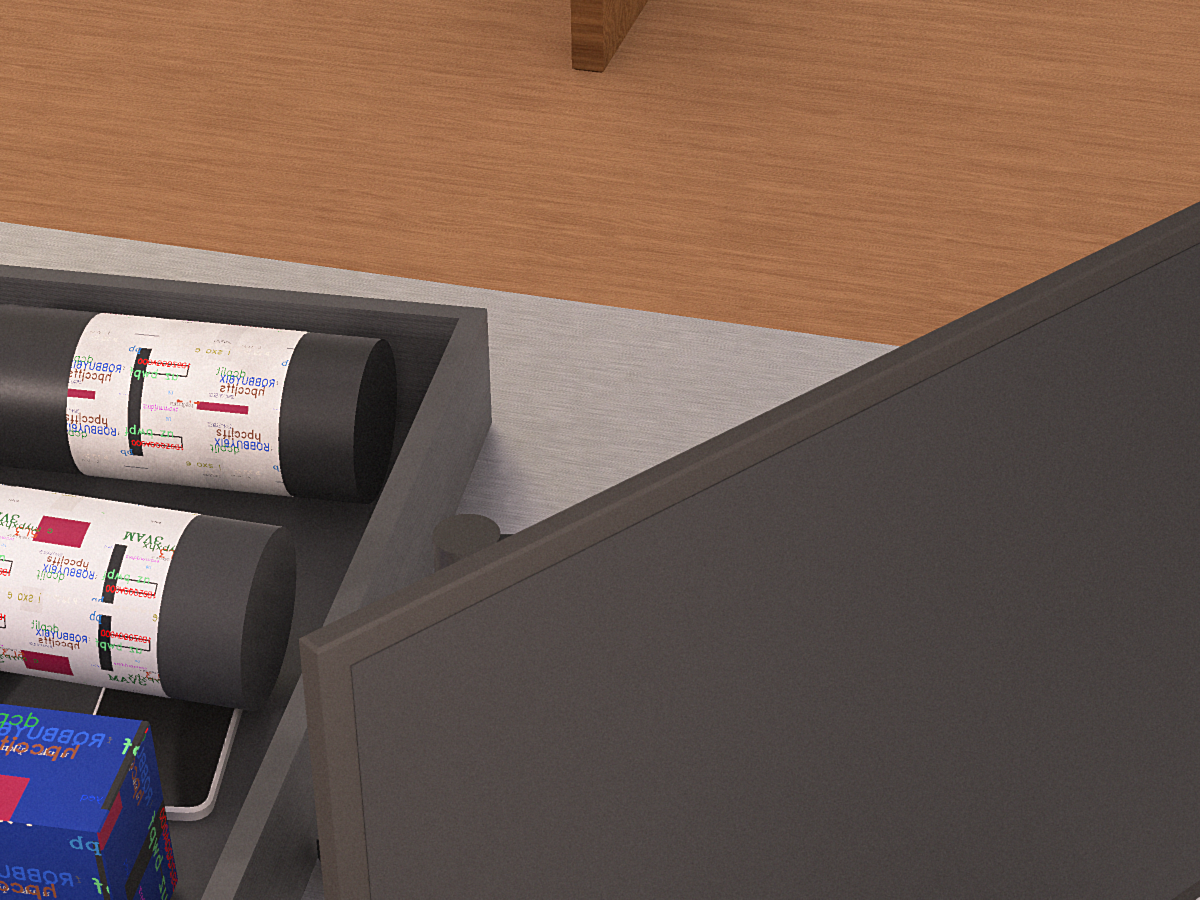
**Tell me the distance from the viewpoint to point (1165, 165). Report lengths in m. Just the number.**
3.29

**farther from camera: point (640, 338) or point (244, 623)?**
point (640, 338)

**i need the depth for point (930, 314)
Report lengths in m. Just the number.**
3.00

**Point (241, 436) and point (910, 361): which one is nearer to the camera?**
point (910, 361)

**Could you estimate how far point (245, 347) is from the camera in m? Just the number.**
1.35

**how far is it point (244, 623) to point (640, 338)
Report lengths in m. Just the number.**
0.42

